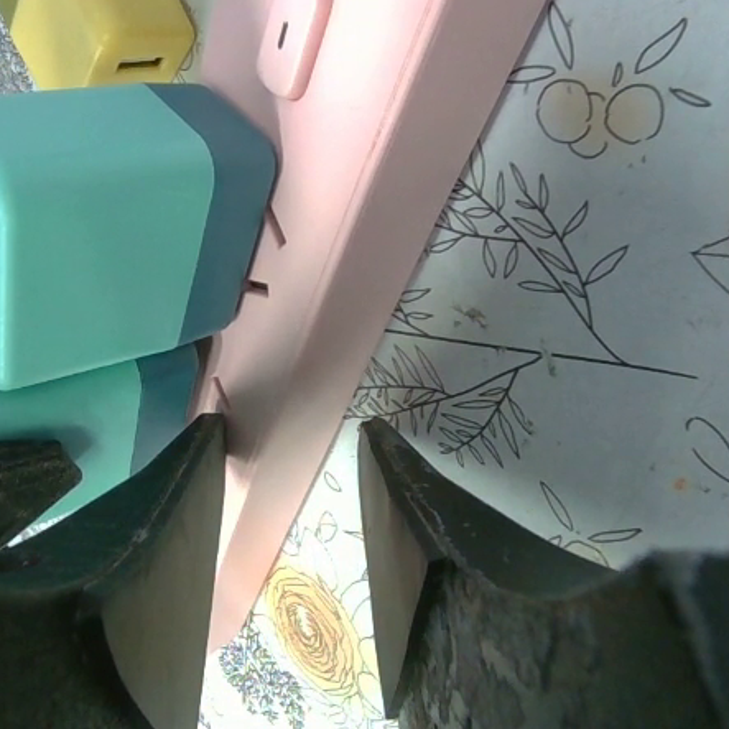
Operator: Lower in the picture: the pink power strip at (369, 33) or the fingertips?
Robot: the fingertips
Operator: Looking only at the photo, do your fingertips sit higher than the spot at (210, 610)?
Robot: yes
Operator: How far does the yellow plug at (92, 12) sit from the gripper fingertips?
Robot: 10.0 cm
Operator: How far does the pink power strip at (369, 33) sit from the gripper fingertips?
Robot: 8.2 cm
